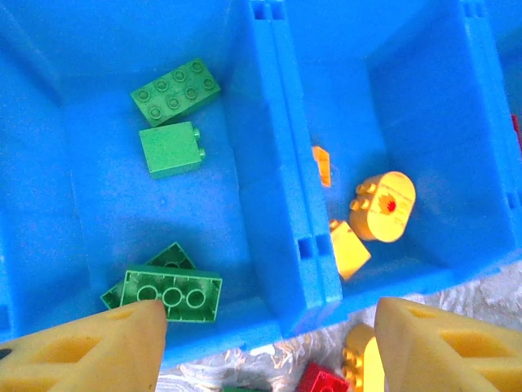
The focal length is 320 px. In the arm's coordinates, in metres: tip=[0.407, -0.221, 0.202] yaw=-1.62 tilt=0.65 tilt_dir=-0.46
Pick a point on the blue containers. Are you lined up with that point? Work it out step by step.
Blue containers: pixel (277, 204)
Where the gripper would land, going straight down: (213, 274)
Error right in the picture ≈ 0.030 m
Error up in the picture ≈ 0.043 m
Picture right, in the arm's axes = (cos(yaw), sin(yaw)) = (cos(-1.62), sin(-1.62)) = (-0.049, -0.999)
Picture up, in the arm's axes = (-sin(yaw), cos(yaw)) = (0.999, -0.049)
Move = error right × picture right + error up × picture up = 0.030 × (-0.049, -0.999) + 0.043 × (0.999, -0.049) = (0.041, -0.032) m
New position = tip + move = (0.407, -0.221) + (0.041, -0.032) = (0.448, -0.253) m
Length of the move = √(0.041² + (-0.032)²) = 0.052 m
Lined up (within 0.02 m)? 0.052 ≥ 0.02, so no
